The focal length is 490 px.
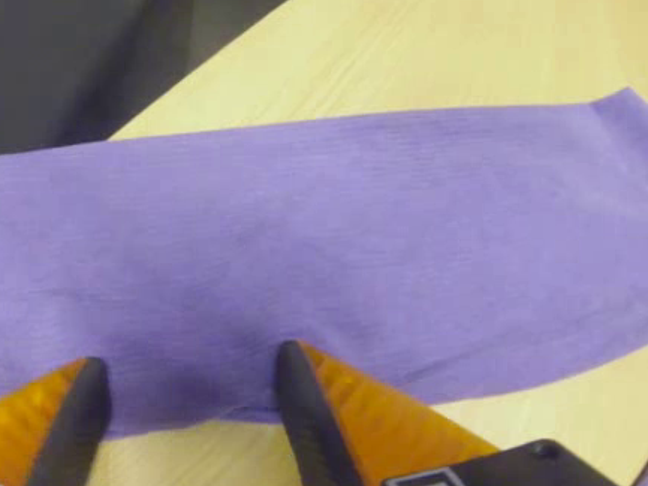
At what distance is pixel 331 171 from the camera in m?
0.200

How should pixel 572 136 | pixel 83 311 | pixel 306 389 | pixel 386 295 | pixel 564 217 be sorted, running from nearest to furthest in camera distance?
pixel 306 389, pixel 83 311, pixel 386 295, pixel 564 217, pixel 572 136

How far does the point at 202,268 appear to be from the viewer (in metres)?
0.166

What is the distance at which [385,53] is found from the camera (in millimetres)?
262

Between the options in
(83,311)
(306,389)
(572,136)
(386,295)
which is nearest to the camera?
(306,389)

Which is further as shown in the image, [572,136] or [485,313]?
[572,136]

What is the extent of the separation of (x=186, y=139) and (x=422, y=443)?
16.0 centimetres

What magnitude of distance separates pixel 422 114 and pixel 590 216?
0.107 metres

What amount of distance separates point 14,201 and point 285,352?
12.3 centimetres

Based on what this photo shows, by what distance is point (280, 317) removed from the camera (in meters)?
0.164

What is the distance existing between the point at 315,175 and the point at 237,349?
0.087 meters

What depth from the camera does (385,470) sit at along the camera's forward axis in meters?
0.091

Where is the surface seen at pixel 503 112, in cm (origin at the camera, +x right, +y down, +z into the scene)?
(10.5, -7.6, 24.9)

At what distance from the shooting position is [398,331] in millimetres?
170

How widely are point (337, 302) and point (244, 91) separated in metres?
0.126

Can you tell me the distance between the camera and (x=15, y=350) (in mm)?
134

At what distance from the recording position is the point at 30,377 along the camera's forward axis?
130 mm

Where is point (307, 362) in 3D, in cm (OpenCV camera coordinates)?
(-0.3, 4.1, 14.0)

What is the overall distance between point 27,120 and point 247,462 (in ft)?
2.327

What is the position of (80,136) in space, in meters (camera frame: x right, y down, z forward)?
(-0.432, -0.210, 0.751)

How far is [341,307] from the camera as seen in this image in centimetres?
17.1

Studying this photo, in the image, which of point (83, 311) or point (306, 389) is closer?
point (306, 389)
